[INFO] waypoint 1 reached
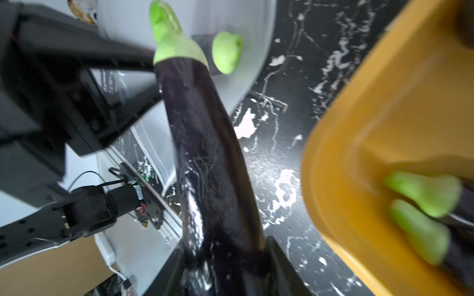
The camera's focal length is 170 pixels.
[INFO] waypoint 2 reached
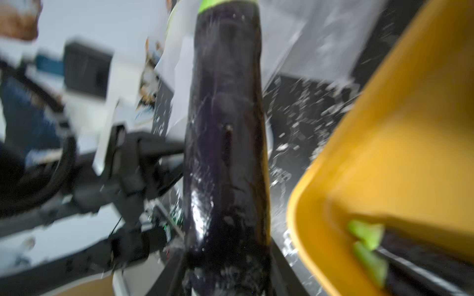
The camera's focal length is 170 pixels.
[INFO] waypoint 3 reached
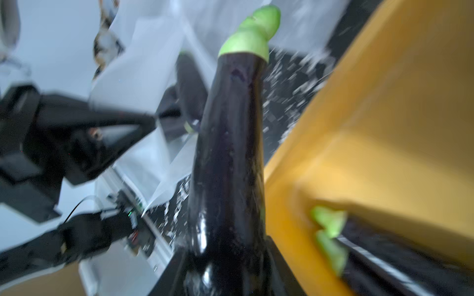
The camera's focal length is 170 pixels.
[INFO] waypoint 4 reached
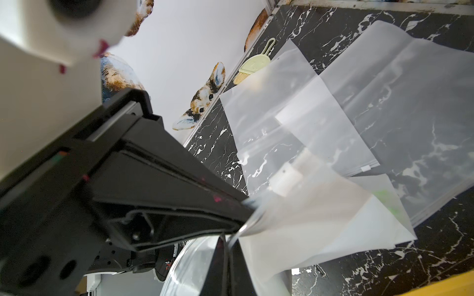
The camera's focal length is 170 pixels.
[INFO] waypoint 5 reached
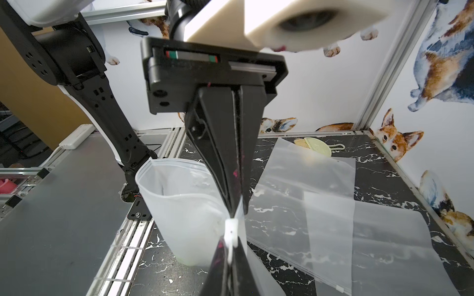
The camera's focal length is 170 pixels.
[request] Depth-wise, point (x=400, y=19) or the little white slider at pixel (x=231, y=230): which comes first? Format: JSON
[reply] {"result": "little white slider at pixel (x=231, y=230)"}
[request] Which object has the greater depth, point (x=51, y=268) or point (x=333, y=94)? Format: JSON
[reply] {"result": "point (x=333, y=94)"}
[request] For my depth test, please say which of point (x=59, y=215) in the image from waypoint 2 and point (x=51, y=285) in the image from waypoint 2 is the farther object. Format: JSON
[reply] {"result": "point (x=51, y=285) in the image from waypoint 2"}
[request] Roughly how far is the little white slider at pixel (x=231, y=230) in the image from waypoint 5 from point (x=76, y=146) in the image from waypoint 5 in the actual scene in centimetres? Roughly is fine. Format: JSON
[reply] {"result_cm": 95}
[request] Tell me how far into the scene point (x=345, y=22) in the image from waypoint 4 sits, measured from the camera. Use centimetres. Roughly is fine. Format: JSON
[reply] {"result_cm": 38}
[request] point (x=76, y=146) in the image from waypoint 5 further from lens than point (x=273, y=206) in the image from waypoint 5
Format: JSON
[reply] {"result": true}
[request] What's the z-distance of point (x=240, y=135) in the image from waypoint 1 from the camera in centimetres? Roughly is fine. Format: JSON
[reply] {"result_cm": 21}
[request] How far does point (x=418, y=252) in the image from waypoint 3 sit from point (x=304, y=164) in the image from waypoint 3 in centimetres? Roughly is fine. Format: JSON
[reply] {"result_cm": 10}
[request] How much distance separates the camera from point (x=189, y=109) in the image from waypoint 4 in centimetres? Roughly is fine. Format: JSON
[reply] {"result_cm": 64}
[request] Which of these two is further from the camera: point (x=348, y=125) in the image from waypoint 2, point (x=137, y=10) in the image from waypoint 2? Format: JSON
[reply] {"result": "point (x=137, y=10) in the image from waypoint 2"}
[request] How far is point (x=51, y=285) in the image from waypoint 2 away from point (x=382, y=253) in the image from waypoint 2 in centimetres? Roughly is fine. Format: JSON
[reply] {"result_cm": 50}
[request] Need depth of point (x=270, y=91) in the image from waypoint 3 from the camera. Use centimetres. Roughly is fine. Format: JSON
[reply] {"result_cm": 21}
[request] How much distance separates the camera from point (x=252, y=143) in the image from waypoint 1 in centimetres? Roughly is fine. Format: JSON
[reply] {"result_cm": 20}
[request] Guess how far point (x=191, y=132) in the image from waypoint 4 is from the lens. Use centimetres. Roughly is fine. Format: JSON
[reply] {"result_cm": 67}
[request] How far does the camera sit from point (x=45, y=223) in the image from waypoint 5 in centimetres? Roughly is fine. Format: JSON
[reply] {"result_cm": 50}
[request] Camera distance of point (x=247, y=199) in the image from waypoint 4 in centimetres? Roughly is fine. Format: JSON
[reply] {"result_cm": 8}
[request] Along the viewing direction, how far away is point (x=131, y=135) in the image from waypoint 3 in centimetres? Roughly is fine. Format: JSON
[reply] {"result_cm": 16}
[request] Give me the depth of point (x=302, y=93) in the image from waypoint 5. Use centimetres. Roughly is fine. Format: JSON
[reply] {"result_cm": 61}
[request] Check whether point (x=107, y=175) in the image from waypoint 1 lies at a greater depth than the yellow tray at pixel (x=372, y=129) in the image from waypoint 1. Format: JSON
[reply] {"result": true}
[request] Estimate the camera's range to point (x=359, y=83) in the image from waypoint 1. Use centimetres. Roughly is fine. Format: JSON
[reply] {"result_cm": 8}
